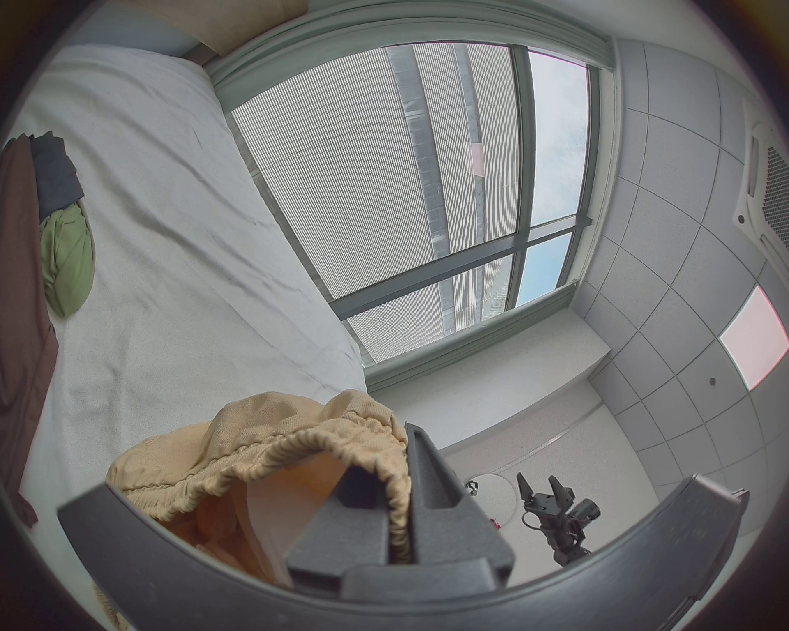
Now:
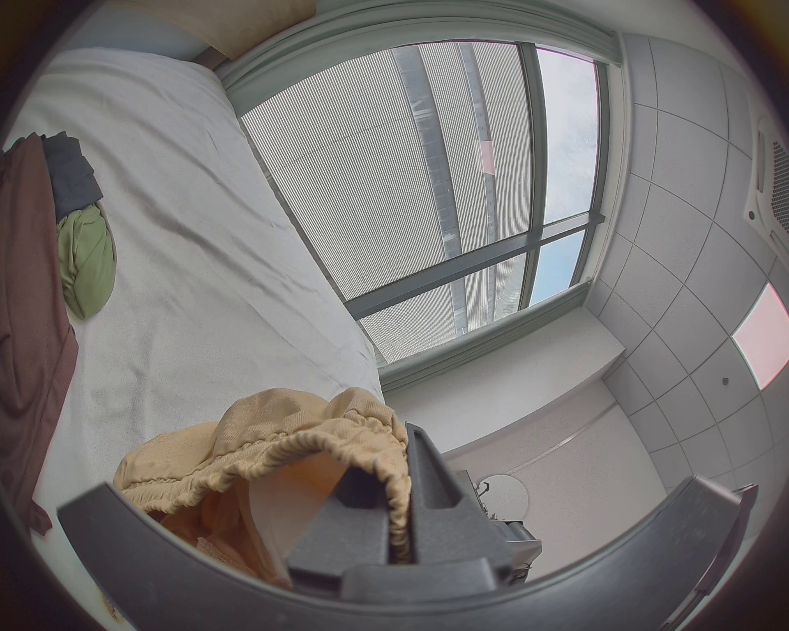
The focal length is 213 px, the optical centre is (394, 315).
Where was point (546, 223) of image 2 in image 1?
[533, 225]
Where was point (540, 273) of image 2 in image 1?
[527, 274]
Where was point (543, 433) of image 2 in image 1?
[529, 433]
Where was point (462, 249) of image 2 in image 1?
[451, 250]
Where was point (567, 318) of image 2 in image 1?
[553, 319]
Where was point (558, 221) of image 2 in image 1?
[545, 223]
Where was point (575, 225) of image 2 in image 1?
[562, 227]
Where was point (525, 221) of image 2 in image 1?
[513, 222]
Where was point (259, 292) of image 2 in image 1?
[238, 291]
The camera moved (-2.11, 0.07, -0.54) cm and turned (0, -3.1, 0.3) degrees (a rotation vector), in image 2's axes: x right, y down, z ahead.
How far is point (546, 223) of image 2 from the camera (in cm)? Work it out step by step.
In image 1: (533, 225)
Lens distortion: too large to triangulate
Depth ≈ 156.1 cm
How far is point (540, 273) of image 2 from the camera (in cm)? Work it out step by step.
In image 1: (527, 274)
Lens distortion: too large to triangulate
Depth ≈ 190.9 cm
